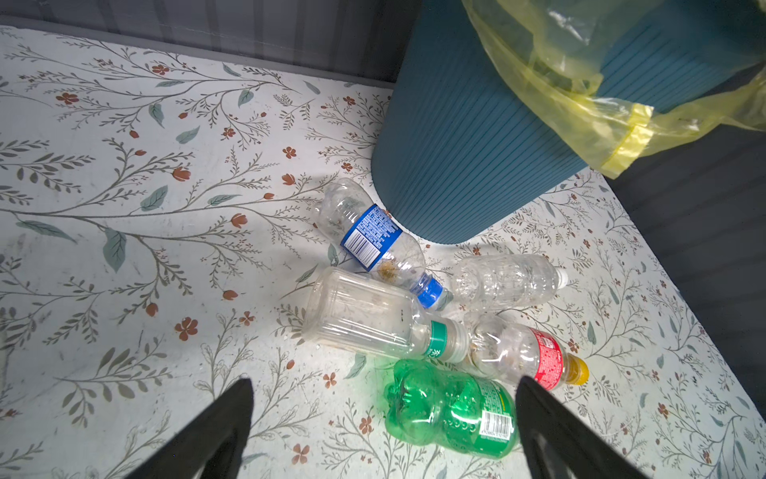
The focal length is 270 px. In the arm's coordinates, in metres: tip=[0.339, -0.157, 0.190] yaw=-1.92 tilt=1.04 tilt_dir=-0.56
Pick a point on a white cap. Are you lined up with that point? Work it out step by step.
White cap: at (563, 278)
Where the gripper would land if it went straight down: (313, 405)
Gap right in the image: about 0.307 m
Gap up in the image: about 0.137 m
Image right, in the arm's axes = (cos(yaw), sin(yaw)) = (cos(-1.92), sin(-1.92)) = (-0.342, -0.940)
Image up, in the arm's axes = (-sin(yaw), cos(yaw)) = (0.940, -0.342)
Move = gap right * image right + gap up * image up = 0.307 * (-0.342, -0.940) + 0.137 * (0.940, -0.342) = (0.024, -0.335) m
Target = tip + move = (0.339, -0.157) + (0.024, -0.335) = (0.363, -0.492) m
Length of the move = sqrt(0.024^2 + (-0.335)^2) = 0.336 m
Lined up (within 0.02 m)? 0.336 >= 0.02, so no
